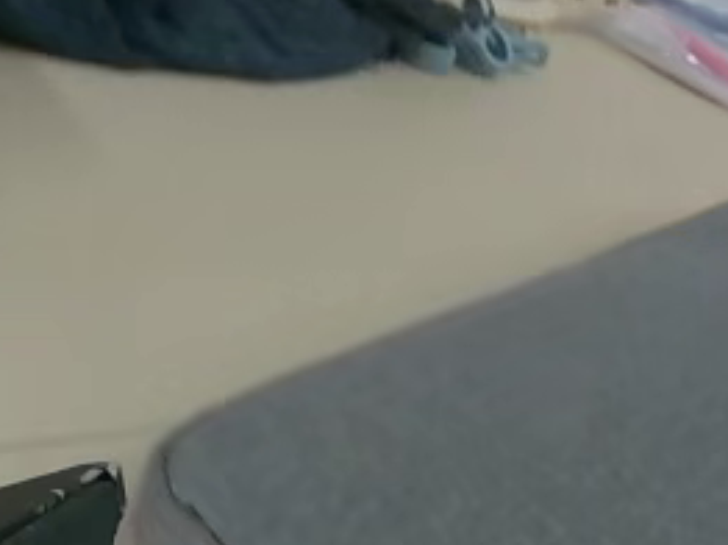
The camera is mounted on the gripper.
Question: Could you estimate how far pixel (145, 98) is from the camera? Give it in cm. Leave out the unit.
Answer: 41.7

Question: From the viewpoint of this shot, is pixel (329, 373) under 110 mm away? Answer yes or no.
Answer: No.

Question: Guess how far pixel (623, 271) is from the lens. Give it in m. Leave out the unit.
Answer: 0.327

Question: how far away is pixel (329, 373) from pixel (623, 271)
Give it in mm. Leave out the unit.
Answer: 129

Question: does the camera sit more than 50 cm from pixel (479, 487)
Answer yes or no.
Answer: No.

